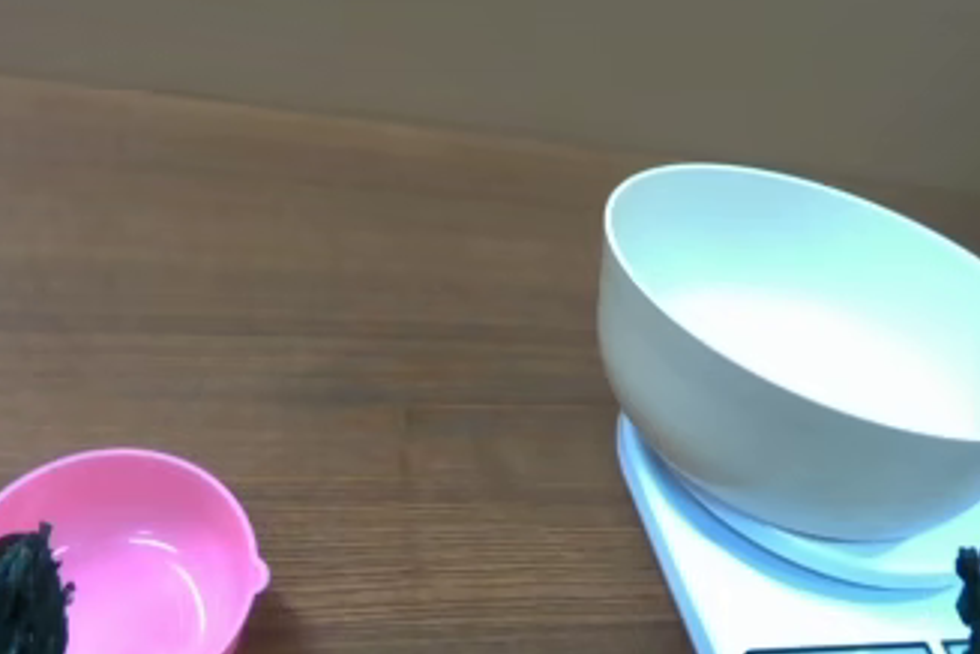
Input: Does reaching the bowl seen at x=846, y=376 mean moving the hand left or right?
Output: That's right.
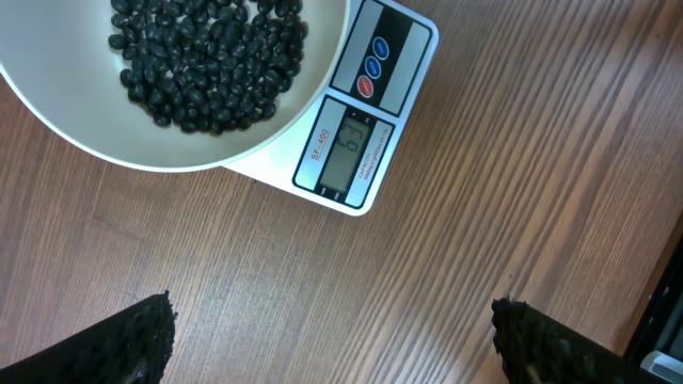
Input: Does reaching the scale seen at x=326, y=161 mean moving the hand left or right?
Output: That's left.
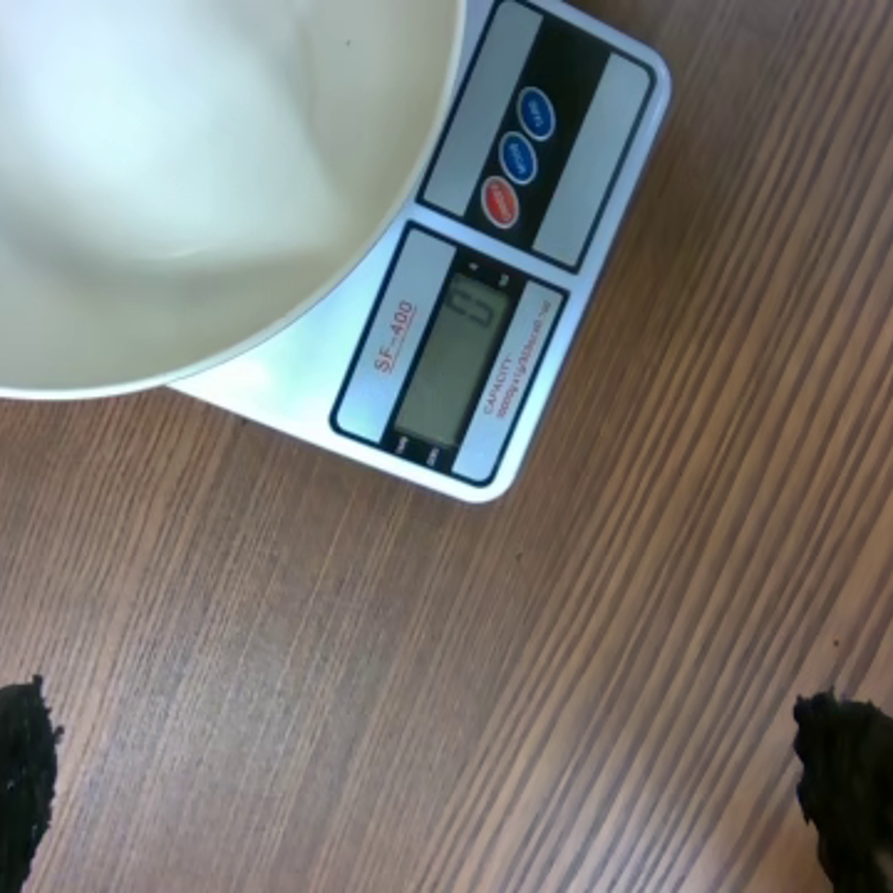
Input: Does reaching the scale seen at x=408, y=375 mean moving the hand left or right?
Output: That's left.
